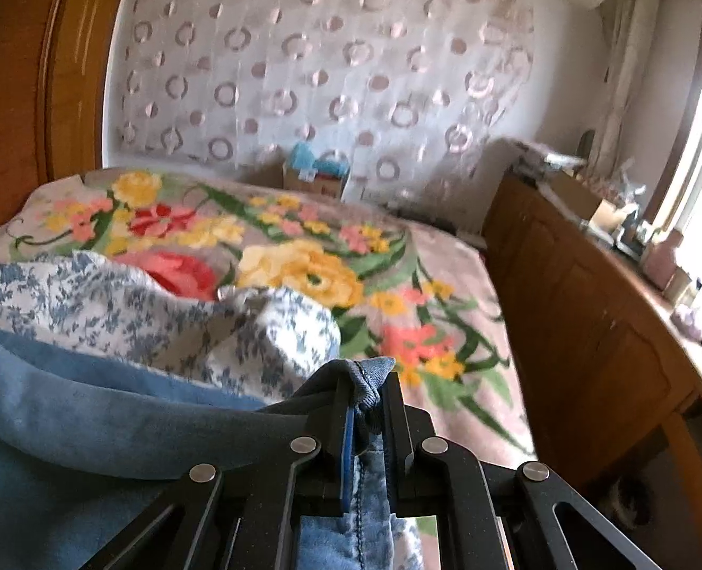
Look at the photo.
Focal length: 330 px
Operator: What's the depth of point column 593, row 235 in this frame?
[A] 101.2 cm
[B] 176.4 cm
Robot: A
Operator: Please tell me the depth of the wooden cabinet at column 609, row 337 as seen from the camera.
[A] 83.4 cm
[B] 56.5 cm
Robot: A
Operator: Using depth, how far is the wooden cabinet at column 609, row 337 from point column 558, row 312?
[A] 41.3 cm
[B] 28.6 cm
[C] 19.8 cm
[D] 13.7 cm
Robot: B
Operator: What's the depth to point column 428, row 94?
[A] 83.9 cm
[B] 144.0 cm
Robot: B
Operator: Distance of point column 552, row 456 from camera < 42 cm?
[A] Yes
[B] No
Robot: B
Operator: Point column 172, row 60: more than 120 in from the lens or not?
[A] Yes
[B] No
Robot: B
